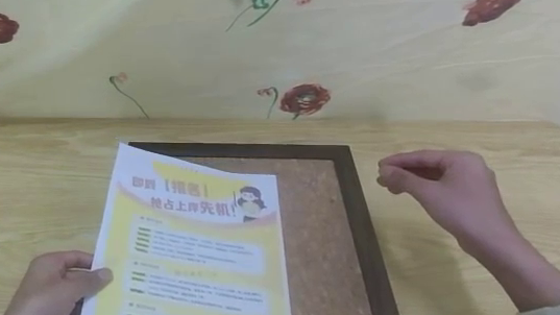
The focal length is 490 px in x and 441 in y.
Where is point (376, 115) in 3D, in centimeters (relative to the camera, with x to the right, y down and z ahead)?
(13.5, -6.9, 76.5)

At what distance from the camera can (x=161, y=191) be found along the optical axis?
591mm

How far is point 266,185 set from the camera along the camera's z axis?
655 millimetres

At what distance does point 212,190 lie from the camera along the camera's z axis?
625mm

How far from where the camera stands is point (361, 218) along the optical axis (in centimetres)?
64.1

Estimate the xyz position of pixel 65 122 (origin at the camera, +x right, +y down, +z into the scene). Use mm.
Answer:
(-324, -54, 710)

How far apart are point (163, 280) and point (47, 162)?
0.28 metres

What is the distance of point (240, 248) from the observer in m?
0.59

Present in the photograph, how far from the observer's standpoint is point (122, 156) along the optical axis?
0.59 metres

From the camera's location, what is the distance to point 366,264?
59.6 centimetres

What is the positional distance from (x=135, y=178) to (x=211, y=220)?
0.348ft

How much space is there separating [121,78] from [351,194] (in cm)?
34.4

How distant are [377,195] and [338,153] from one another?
77 mm

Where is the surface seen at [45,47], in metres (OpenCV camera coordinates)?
(-0.307, -0.160, 0.597)

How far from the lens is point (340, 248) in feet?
2.01

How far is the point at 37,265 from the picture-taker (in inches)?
17.65
